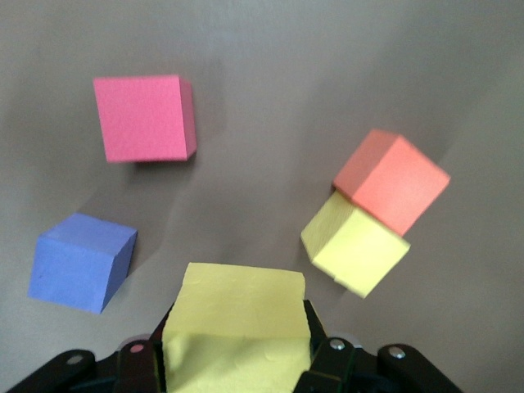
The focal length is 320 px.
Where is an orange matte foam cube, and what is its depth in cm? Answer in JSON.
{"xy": [388, 178], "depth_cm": 25.3}
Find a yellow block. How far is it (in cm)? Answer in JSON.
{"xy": [348, 245], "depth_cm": 26.7}
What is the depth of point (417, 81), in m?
0.290
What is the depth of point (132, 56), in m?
0.272
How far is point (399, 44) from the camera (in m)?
0.281
